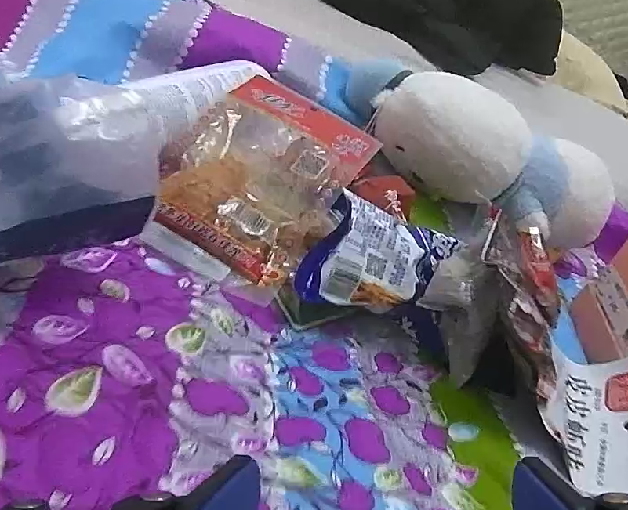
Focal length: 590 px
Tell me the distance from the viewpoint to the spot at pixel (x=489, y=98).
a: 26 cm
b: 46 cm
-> b
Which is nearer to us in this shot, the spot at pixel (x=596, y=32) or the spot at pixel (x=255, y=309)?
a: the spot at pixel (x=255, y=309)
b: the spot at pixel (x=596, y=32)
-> a
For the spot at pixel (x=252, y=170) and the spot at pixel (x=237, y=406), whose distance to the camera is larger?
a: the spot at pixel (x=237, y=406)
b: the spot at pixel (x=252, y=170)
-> b
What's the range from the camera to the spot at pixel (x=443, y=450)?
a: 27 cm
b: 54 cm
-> a
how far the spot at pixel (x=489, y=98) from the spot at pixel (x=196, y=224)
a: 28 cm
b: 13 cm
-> a
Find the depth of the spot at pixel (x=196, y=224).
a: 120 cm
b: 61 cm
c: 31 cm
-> c
